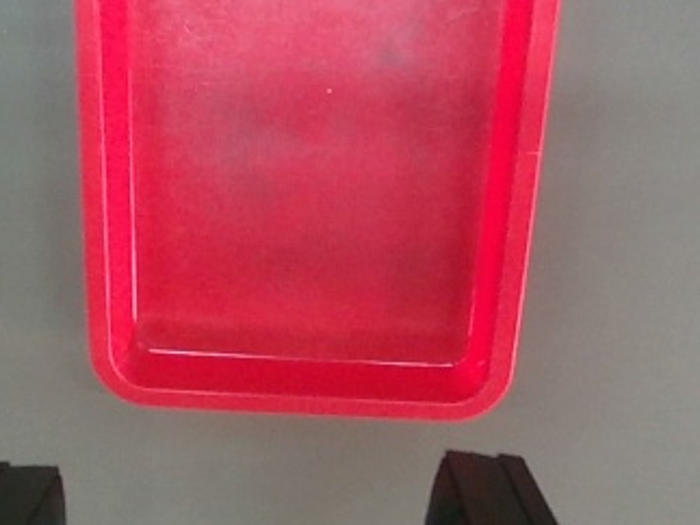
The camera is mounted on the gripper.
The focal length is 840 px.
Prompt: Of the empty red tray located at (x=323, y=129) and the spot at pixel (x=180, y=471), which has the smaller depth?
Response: Of the empty red tray located at (x=323, y=129) and the spot at pixel (x=180, y=471), the camera is closer to the empty red tray located at (x=323, y=129).

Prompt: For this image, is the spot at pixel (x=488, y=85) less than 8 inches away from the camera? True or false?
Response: False.

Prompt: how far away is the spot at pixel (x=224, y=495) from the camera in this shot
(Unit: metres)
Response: The spot at pixel (x=224, y=495) has a depth from the camera of 0.594 metres.

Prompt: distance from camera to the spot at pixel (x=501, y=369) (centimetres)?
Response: The estimated depth of the spot at pixel (x=501, y=369) from the camera is 53.4 centimetres.

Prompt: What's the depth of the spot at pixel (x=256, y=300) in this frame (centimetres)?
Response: The distance from the camera to the spot at pixel (x=256, y=300) is 53.9 centimetres.

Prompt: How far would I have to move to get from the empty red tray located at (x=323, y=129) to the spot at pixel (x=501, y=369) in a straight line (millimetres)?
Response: The segment joining the empty red tray located at (x=323, y=129) and the spot at pixel (x=501, y=369) has a length of 186 millimetres.

